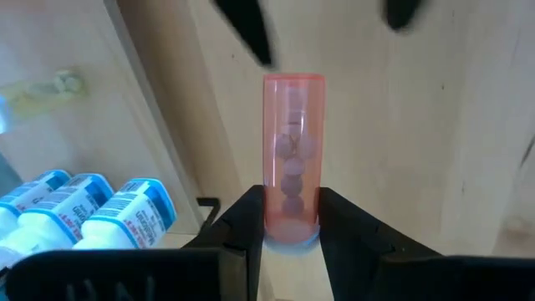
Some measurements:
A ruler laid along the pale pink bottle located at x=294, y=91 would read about 6 centimetres.
